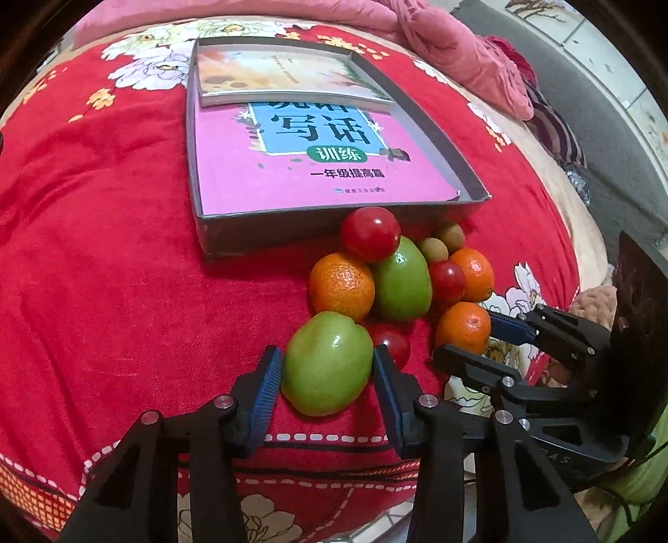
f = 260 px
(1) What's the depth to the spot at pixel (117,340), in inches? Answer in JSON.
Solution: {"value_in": 3.6}
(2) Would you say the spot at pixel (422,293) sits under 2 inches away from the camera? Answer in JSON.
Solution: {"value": false}
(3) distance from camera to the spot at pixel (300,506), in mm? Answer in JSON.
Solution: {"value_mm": 101}
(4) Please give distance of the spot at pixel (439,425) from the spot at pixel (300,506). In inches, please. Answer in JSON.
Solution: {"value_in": 3.9}
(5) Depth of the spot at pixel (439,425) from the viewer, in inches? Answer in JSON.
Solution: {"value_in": 2.5}
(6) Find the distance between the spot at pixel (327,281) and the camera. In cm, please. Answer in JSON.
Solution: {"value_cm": 12.1}
